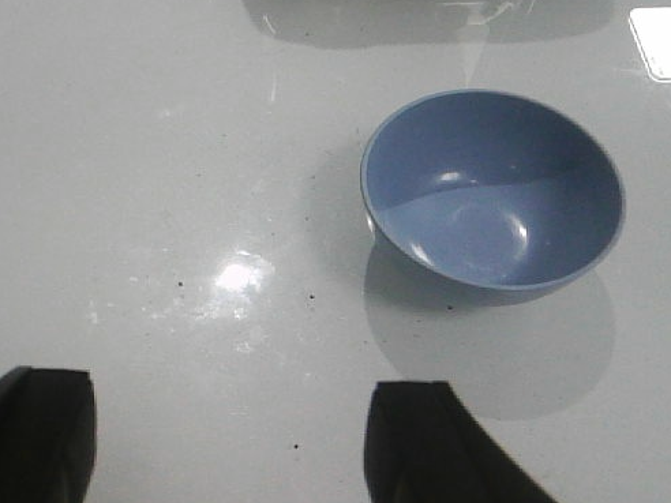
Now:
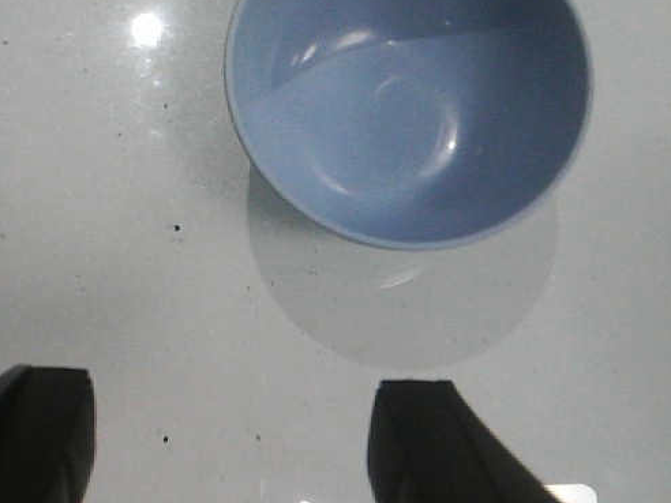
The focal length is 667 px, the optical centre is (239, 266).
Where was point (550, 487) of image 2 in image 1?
out of view
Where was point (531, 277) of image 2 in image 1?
[596, 352]
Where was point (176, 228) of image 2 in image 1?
[311, 297]
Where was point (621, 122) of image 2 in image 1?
[657, 248]
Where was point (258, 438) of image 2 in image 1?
hidden
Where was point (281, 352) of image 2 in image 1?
hidden
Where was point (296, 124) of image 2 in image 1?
[403, 233]
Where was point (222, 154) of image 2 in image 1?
[347, 251]
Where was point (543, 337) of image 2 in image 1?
[611, 398]
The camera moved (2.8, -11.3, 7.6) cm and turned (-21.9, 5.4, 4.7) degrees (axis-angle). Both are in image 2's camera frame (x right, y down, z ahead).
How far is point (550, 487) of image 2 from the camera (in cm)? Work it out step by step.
In image 1: out of view, so can't triangulate
Depth ≈ 27.2 cm
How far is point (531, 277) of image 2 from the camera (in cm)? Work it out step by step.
In image 1: (596, 352)
Lens distortion: small
Corrected for the turn = (596, 352) rotated by (21.9, -5.4, -4.7) degrees = (523, 68)
Shift in y = 68 - 277 = -209 px
Pixels from centre = 68 - 266 = -198 px
Depth = (focal length * move down - pixels from centre * move ahead) / shift = (667 * (-11.3) - (-198) * 7.6) / (-209) = (-7537.1 - (-1504.8)) / (-209) = -6032.3 / (-209) = 28.9 cm
